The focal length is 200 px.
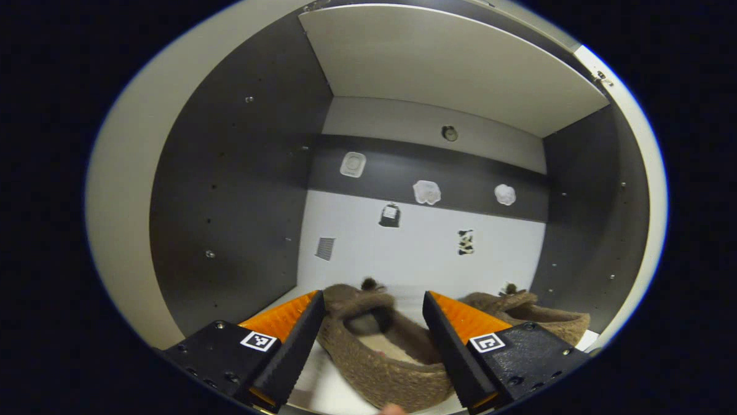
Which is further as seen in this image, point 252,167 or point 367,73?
point 367,73

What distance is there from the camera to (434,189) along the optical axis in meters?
0.327

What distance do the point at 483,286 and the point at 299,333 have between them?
368 mm

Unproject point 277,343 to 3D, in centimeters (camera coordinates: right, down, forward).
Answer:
(-4.3, 7.2, 6.2)

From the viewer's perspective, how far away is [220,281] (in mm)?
136

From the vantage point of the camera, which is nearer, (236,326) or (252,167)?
(236,326)

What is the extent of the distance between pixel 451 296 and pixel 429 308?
0.252m

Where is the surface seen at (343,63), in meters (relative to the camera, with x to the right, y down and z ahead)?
(-0.044, -0.276, 0.244)

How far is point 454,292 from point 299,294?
29.0 cm

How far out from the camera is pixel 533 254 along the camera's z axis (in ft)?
0.996

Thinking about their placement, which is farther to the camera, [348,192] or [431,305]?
[348,192]

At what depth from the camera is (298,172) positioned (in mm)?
290

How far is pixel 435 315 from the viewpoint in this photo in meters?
0.105

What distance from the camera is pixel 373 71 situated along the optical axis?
261 millimetres

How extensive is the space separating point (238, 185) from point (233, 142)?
47 mm

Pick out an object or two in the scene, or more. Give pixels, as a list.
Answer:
- fuzzy brown slipper [381, 351]
- white cabinet shelf [326, 394]

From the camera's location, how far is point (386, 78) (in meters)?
0.277

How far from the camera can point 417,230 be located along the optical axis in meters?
0.328
